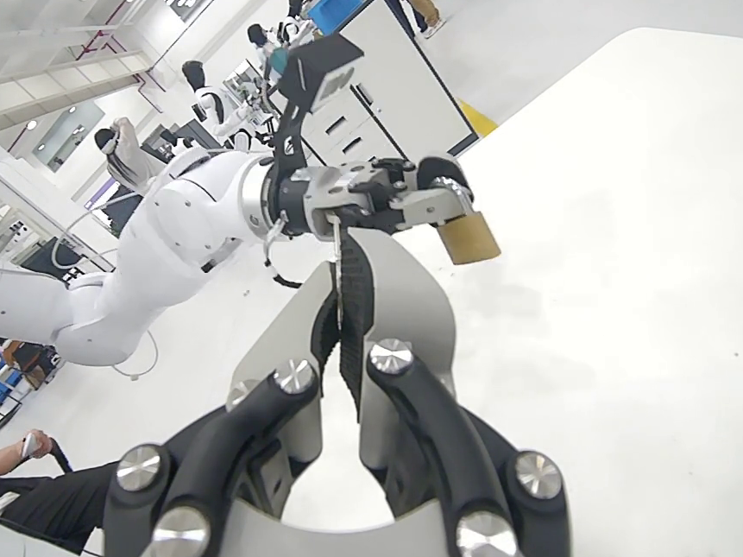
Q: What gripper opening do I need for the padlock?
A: 0.033m or so.
